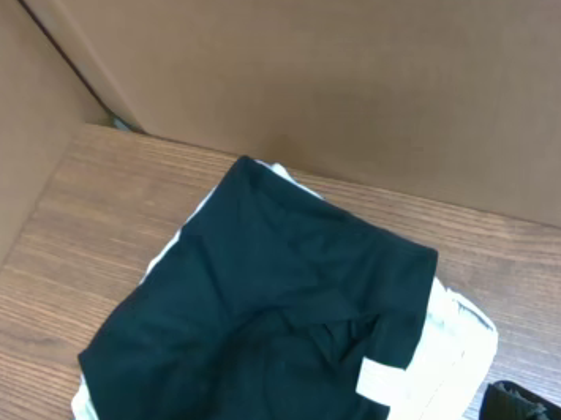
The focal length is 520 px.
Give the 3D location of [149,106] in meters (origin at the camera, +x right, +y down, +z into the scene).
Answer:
(-0.139, -0.109, 0.532)

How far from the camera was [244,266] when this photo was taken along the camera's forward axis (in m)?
0.391

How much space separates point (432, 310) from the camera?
0.414m

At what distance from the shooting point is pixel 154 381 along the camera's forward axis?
37.6 centimetres

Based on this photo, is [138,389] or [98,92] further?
[98,92]

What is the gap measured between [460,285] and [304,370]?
0.194 meters

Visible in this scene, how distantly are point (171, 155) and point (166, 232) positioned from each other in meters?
0.099

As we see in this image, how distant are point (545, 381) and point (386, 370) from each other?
6.78 inches

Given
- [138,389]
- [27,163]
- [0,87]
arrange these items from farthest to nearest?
[27,163]
[0,87]
[138,389]

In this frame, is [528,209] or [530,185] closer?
[530,185]

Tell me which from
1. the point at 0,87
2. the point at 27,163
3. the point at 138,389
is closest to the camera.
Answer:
the point at 138,389

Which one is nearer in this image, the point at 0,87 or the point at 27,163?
the point at 0,87

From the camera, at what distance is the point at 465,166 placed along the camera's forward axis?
45.7 centimetres

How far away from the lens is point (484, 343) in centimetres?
42.9

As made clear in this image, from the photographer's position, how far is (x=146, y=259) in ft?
1.749

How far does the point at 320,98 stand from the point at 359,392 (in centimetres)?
23.0

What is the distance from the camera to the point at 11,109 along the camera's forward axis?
505 millimetres

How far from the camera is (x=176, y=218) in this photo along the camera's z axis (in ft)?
1.815

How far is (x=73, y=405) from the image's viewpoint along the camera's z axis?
1.384 ft

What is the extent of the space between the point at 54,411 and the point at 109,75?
33.1 cm

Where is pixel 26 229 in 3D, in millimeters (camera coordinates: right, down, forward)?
(-292, 23, 564)

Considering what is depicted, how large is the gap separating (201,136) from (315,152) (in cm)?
13.3

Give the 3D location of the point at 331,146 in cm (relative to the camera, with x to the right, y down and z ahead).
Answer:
(4.6, -6.0, 49.3)
